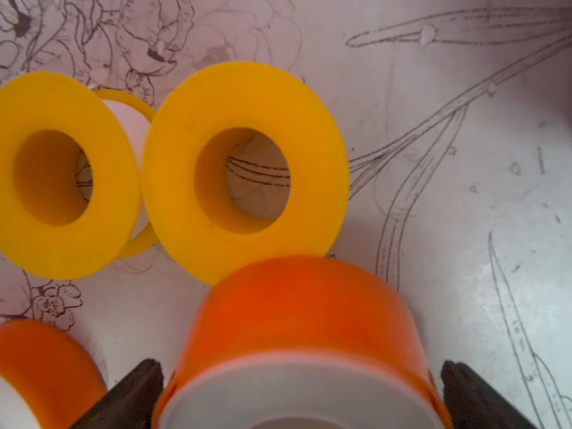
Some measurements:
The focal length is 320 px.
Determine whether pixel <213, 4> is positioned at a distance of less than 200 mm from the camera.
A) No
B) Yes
B)
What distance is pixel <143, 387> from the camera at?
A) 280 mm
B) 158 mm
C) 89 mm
C)
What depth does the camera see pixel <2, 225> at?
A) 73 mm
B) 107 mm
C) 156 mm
B)
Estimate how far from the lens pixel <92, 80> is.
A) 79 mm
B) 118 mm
B)
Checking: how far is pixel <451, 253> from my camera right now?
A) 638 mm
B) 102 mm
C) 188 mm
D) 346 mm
B)
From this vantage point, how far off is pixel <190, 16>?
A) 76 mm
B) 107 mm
B)
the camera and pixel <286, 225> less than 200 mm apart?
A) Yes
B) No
A)
